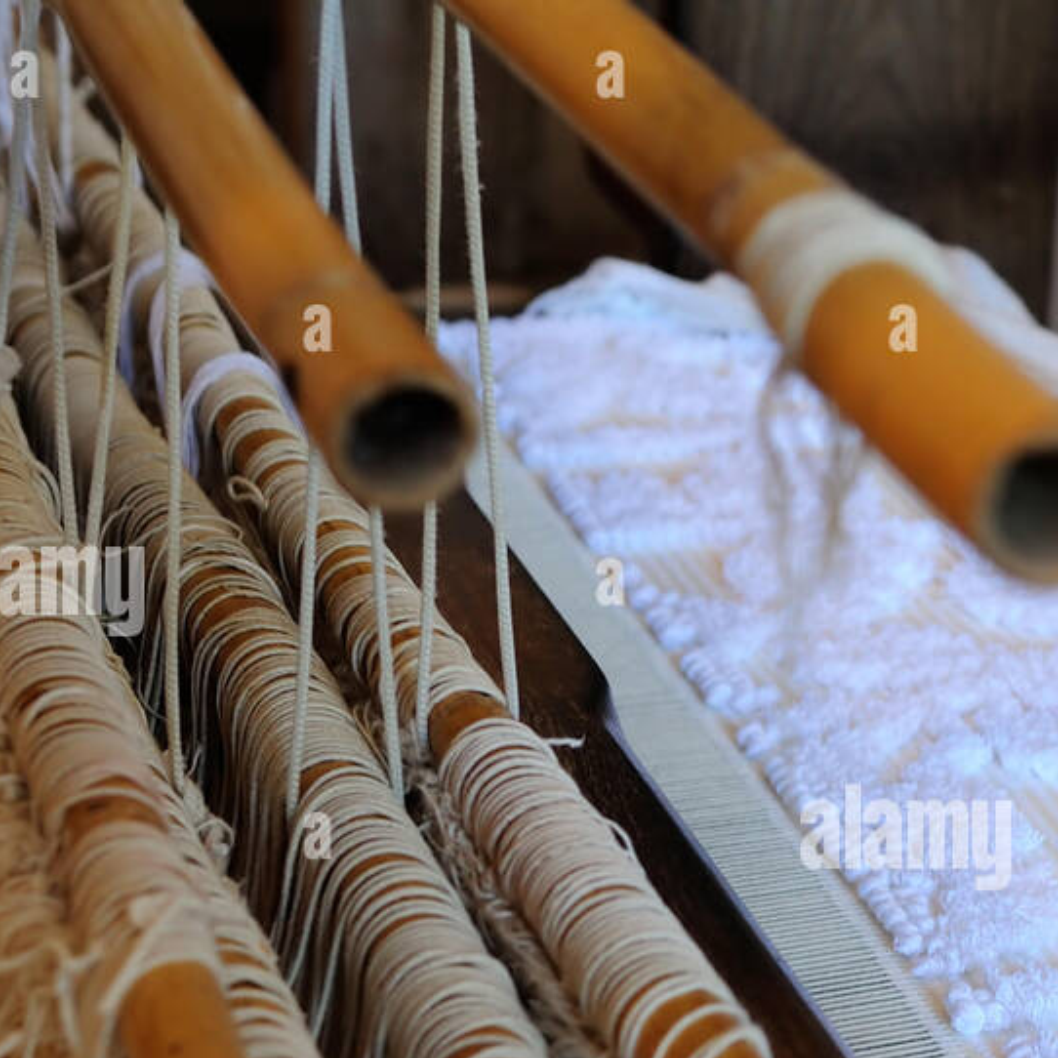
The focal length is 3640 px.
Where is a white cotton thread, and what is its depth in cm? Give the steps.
Position in the image: (483, 362)
Endpoints: (463, 26), (514, 717)
Size in the image = sqrt((514 - 463)^2 + (717 - 26)^2) = 693 px
Physical size ≈ 21.7 cm
Distance from the camera = focal length * physical size / size in the image = 3640 * 21.7 / 693 = 114.0 cm
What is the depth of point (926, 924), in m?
1.306
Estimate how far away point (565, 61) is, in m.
0.945
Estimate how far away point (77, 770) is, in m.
1.042
